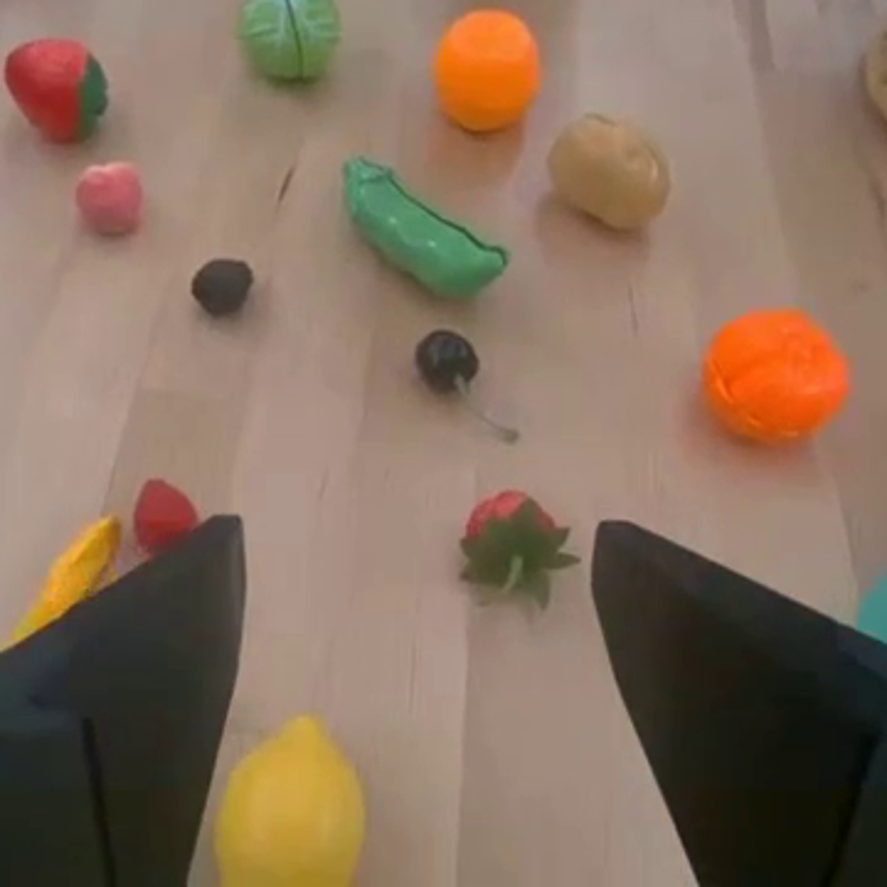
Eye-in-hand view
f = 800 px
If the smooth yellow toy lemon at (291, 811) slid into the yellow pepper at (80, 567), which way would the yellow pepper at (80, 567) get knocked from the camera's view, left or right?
left

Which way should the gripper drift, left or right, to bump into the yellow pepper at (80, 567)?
left

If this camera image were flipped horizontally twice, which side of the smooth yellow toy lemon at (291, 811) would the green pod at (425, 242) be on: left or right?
right

